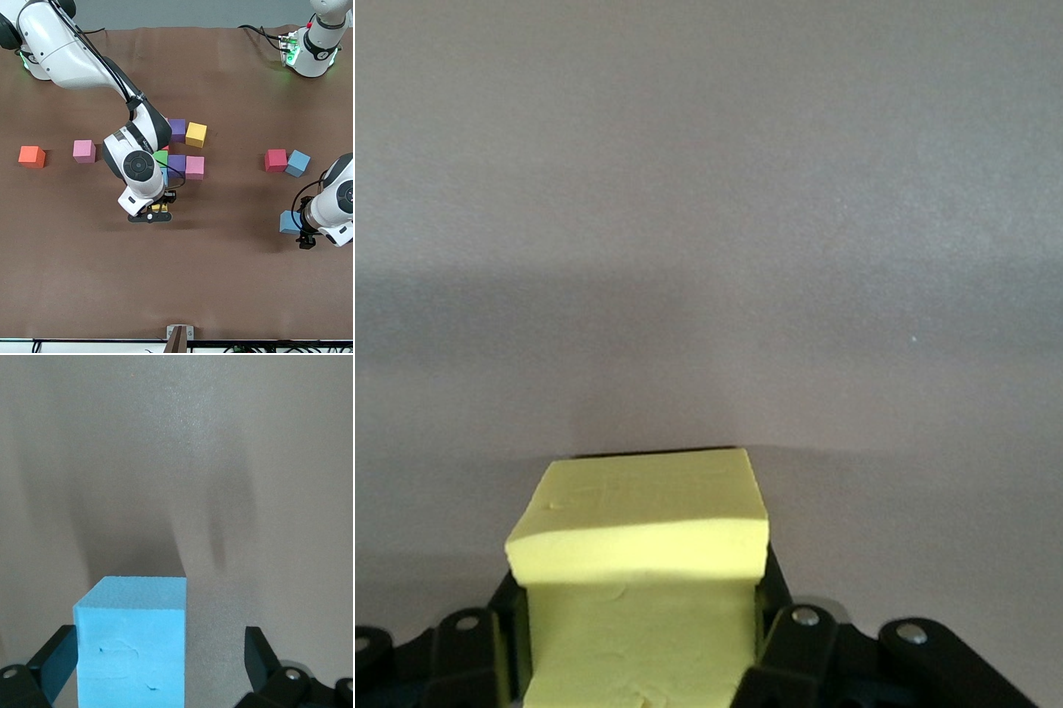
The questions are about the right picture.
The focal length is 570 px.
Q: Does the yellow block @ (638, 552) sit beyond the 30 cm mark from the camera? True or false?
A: False.
